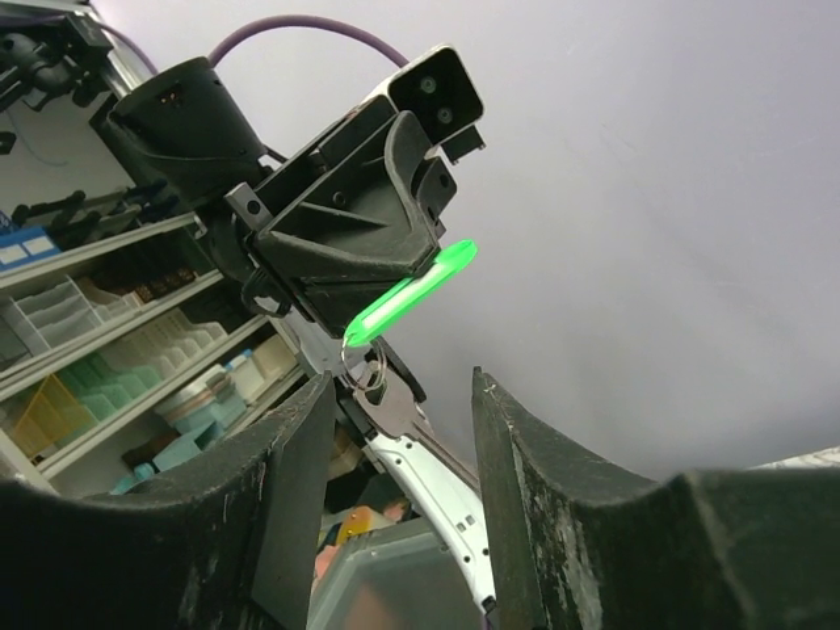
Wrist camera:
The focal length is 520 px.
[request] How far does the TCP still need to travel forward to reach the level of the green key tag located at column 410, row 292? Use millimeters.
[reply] 26 mm.
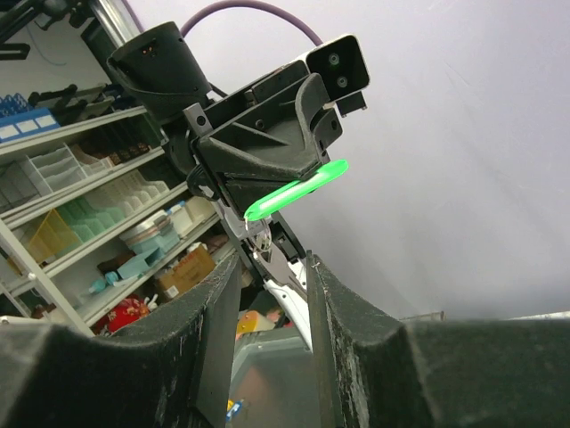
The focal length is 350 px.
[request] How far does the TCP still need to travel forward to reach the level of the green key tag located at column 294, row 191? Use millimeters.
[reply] 23 mm.
